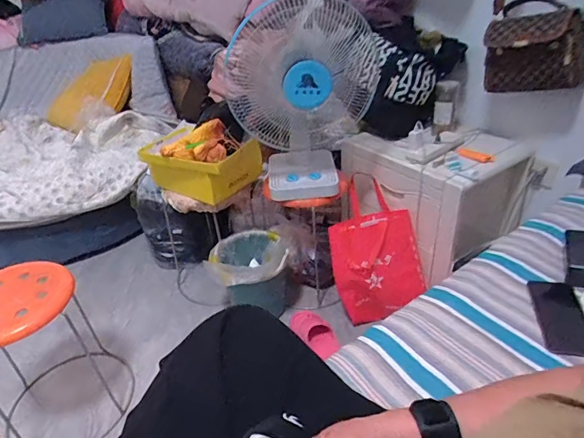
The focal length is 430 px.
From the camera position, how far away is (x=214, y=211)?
1.365 m

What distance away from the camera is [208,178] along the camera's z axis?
124.7 centimetres

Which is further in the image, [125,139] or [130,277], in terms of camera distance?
[125,139]

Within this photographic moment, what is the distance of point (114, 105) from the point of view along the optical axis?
2275 millimetres

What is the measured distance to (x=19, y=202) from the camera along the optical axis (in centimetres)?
164.7

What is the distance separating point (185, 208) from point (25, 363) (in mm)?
681

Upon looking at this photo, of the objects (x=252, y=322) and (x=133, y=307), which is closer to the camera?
(x=252, y=322)

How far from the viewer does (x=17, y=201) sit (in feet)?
5.417

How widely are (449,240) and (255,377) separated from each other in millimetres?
1060

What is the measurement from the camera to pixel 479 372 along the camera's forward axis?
66.9 cm

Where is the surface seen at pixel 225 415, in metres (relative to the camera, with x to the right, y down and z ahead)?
(-0.072, 0.214, 0.469)

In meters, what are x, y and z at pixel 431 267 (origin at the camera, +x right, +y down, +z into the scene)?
(0.455, 0.159, 1.401)

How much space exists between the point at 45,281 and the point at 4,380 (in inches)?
16.39

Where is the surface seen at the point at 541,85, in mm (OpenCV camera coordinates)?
(853, -456, 1471)

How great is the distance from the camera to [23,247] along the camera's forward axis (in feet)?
6.057

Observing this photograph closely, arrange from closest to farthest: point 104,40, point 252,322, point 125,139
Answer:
1. point 252,322
2. point 125,139
3. point 104,40

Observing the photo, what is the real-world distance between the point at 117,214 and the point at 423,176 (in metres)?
1.228

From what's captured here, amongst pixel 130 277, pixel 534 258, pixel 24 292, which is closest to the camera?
pixel 534 258

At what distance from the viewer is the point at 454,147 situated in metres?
1.513

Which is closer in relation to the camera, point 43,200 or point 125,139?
point 43,200

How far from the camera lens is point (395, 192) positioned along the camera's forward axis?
147.0 centimetres

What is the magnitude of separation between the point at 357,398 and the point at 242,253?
0.994 m

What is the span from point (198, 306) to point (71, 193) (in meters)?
0.680
